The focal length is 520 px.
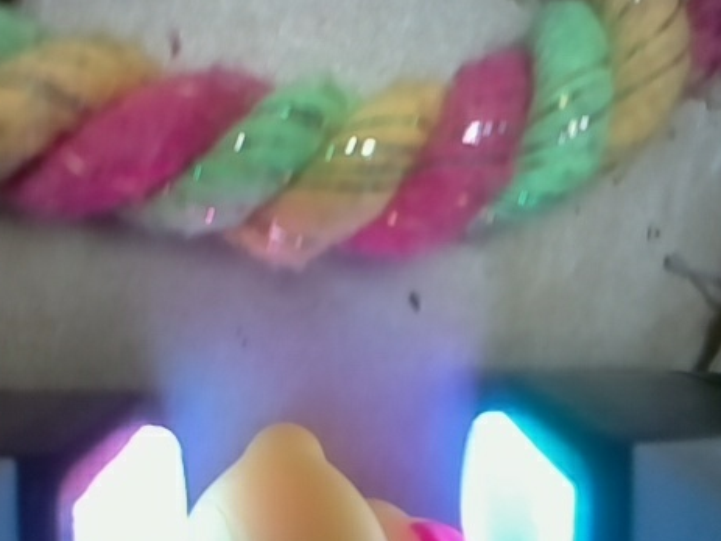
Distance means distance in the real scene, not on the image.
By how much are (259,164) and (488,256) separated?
0.032 metres

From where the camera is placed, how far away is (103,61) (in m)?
0.041

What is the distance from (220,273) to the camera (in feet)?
0.196

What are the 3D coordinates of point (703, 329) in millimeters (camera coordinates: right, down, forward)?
(44, 8, 68)

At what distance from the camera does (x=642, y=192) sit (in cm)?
6.6

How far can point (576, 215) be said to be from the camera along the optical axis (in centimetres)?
6.5

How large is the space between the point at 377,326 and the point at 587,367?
27 mm

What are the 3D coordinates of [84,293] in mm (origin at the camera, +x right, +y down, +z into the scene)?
(-32, 3, 58)

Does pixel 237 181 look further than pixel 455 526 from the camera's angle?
No

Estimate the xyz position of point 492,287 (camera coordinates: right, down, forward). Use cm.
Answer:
(1.6, 0.2, 6.5)

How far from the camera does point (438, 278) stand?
0.064 meters

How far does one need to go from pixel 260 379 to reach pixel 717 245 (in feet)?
0.195

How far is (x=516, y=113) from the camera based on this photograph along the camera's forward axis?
0.161ft

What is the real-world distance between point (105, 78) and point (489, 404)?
2.14 inches

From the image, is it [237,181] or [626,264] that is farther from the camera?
[626,264]

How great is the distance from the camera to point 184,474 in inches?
2.42

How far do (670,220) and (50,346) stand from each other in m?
0.078

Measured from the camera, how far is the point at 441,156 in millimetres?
48

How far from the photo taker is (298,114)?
4.4 centimetres

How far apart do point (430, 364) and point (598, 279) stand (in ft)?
0.076
